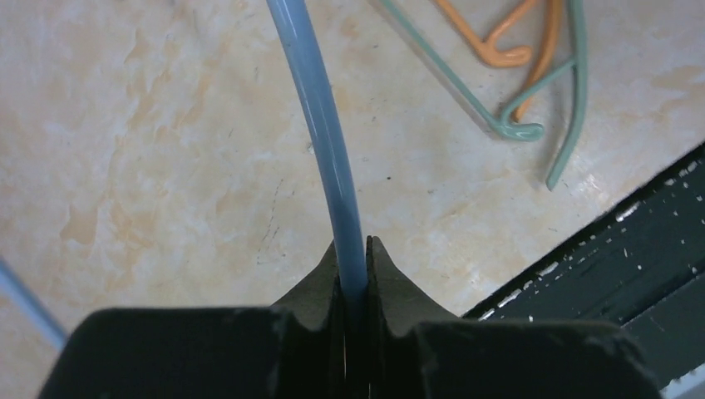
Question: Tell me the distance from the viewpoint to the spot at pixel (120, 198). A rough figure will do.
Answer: 279 millimeters

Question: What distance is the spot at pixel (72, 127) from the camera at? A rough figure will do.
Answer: 275 millimeters

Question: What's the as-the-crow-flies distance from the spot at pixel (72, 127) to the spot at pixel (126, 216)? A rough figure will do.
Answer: 79 millimeters

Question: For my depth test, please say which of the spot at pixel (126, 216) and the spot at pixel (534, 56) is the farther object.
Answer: the spot at pixel (126, 216)

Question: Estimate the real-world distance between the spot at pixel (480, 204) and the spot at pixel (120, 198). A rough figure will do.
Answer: 273 millimeters

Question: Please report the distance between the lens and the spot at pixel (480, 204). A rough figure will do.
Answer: 251 millimeters

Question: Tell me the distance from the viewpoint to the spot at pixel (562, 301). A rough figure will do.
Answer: 252 millimeters

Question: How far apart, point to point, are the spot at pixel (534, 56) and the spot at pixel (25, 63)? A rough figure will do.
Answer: 371 millimeters

